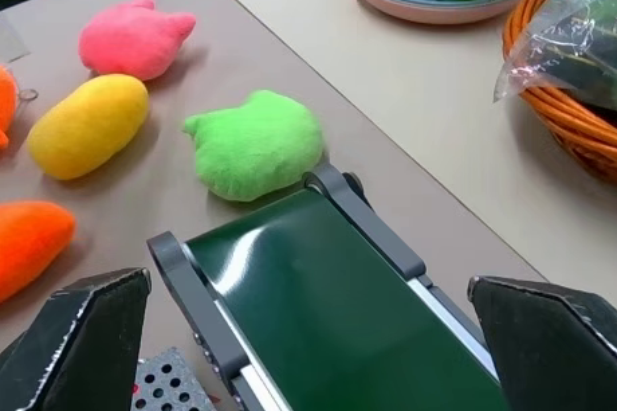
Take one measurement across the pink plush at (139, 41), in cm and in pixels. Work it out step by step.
Physical span: about 8.1 cm
Endpoints: (90, 21), (176, 56)
Span in the image = sqrt((176 - 90)^2 + (56 - 21)^2) = 93 px
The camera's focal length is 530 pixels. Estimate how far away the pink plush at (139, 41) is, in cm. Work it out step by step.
Distance from the camera = focal length * physical span / span in the image = 530 * 8.1 / 93 = 46.2 cm
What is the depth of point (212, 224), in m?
0.37
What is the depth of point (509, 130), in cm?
41.7
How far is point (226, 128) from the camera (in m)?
0.36
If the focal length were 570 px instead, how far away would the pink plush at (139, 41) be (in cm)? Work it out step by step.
Distance from the camera = focal length * physical span / span in the image = 570 * 8.1 / 93 = 49.6 cm
